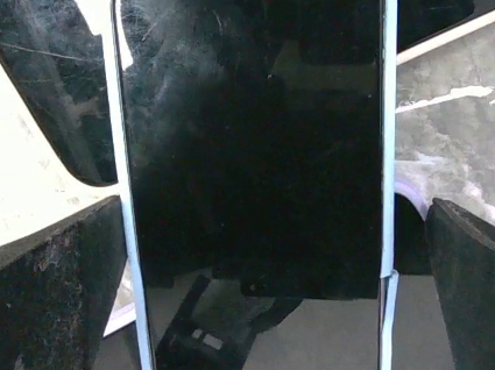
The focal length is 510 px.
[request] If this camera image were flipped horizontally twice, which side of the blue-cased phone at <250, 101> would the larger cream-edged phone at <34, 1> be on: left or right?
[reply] Left.
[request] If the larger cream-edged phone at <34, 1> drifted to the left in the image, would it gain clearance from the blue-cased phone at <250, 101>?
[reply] Yes.
